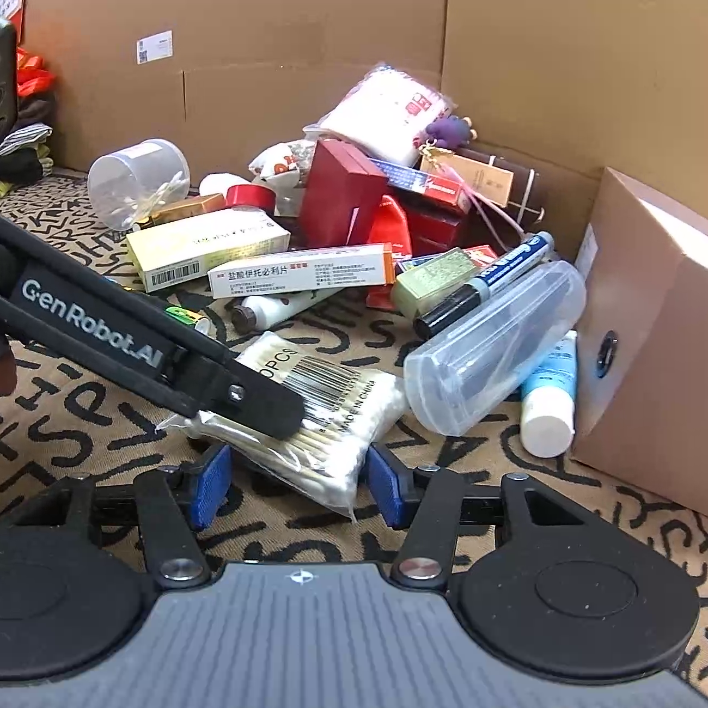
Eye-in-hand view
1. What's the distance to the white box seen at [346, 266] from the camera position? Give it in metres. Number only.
0.236
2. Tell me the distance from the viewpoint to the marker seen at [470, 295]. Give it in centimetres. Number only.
21.1
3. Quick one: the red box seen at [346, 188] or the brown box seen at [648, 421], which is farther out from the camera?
red box
